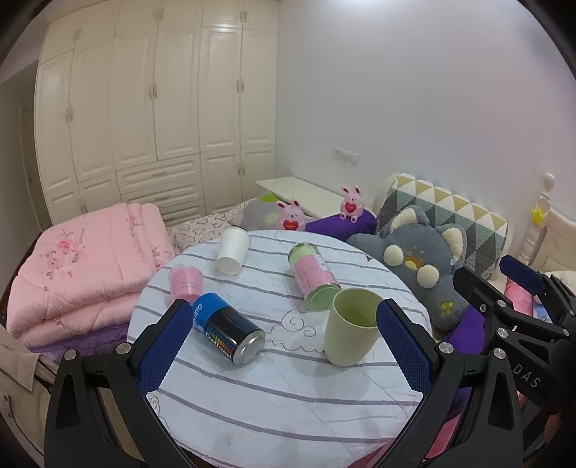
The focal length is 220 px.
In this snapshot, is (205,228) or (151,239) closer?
(151,239)

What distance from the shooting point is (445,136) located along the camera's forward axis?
82.6 centimetres

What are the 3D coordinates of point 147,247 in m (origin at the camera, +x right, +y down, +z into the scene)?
(-0.643, 0.049, 0.911)

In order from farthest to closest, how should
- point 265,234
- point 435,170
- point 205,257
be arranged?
point 435,170
point 265,234
point 205,257

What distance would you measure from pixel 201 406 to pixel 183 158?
1929 millimetres

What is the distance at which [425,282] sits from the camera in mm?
717

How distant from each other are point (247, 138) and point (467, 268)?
2161 mm

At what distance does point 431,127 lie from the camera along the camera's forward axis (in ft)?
2.884

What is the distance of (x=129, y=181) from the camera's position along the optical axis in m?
1.525

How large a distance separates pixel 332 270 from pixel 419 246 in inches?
21.34

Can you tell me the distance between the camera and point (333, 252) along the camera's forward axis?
54.0 cm

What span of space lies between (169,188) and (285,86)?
4.703 feet

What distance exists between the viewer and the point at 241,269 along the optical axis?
0.446 meters

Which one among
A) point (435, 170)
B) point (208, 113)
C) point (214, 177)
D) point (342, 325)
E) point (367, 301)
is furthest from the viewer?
point (214, 177)

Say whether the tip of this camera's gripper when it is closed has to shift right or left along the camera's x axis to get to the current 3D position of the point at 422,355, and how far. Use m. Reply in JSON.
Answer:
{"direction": "right", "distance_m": 0.053}

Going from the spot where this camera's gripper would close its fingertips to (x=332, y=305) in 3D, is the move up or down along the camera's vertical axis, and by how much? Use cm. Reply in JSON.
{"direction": "down", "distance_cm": 4.9}

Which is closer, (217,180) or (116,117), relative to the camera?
(116,117)

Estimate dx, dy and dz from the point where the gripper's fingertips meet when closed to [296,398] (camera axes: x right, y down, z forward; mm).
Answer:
(17, 176, 103)

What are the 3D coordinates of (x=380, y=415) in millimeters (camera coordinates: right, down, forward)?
(127, 234, 197)

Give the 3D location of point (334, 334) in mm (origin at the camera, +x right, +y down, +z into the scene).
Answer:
(65, 123, 255)

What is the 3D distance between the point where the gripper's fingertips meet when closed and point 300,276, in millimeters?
267

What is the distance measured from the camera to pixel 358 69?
1104 millimetres

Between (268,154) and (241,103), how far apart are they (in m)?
0.617

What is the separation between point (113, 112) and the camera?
3.855ft

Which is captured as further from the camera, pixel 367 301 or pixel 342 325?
pixel 367 301

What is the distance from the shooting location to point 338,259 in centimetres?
51.3

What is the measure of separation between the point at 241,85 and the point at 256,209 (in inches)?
49.86
